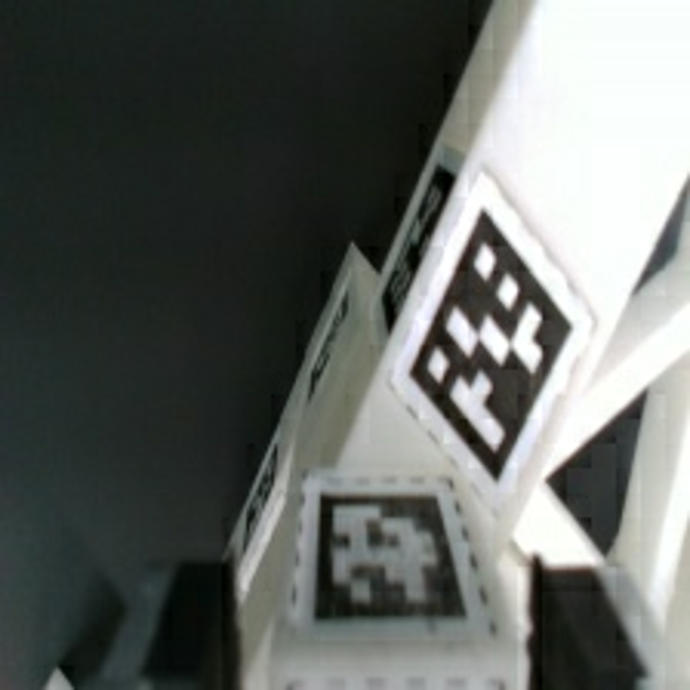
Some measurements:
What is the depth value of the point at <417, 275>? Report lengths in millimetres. 78 mm.
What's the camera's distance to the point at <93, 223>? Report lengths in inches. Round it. 7 in.
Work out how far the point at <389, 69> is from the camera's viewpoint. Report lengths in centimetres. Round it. 17 cm.
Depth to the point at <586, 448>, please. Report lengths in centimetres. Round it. 19 cm.
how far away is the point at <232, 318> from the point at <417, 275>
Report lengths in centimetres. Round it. 12 cm.
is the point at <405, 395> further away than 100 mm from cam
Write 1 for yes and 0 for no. 0
